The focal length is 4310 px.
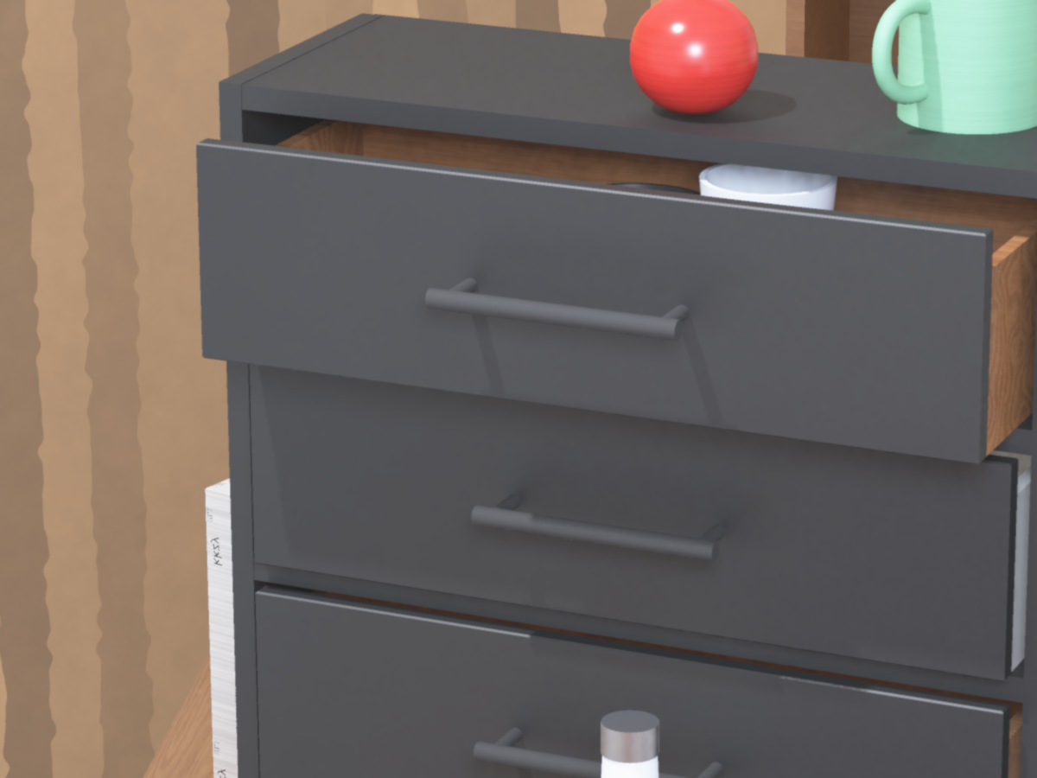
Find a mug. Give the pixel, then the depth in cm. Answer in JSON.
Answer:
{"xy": [961, 64], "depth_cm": 226.7}

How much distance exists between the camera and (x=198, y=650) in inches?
202.22

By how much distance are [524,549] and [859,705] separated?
0.677 ft

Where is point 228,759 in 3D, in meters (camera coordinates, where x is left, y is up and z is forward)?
(0.194, -0.248, 2.887)

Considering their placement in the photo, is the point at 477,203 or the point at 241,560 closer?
the point at 477,203

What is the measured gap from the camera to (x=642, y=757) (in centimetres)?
220.9

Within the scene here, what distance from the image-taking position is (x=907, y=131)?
2.283 metres

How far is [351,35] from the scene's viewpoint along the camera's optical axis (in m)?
2.496

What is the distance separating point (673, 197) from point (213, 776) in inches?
32.19

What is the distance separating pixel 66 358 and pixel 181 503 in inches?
9.48

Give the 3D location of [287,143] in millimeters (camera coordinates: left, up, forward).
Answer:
(130, 137, 2416)

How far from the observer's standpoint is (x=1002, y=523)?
2.258 meters

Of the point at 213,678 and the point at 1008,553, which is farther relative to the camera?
the point at 213,678

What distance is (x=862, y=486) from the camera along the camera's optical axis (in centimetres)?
228.5

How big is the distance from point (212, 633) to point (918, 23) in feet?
2.636

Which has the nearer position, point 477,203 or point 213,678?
point 477,203

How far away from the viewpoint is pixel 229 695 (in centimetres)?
287.1

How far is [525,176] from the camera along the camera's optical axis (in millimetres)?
2262
